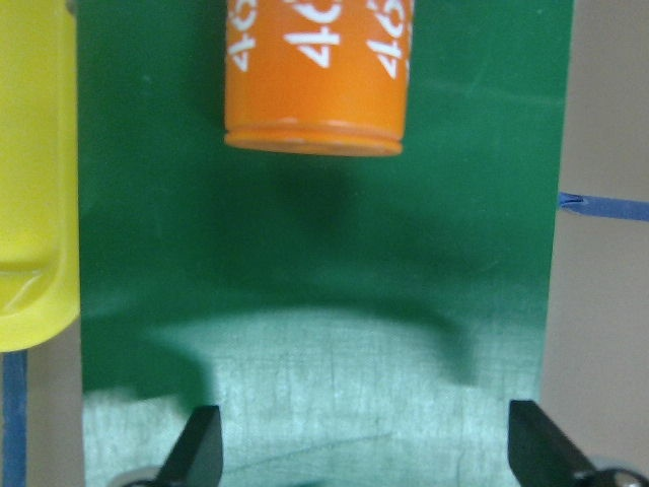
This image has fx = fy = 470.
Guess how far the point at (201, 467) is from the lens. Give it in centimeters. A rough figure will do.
12cm.
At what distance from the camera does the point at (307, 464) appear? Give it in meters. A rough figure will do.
0.15m.
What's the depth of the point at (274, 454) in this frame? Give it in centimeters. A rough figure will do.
15cm.
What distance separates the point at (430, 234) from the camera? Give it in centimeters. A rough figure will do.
15cm.
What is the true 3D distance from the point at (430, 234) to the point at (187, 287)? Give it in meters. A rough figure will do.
0.08m.
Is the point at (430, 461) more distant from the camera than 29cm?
Nope.
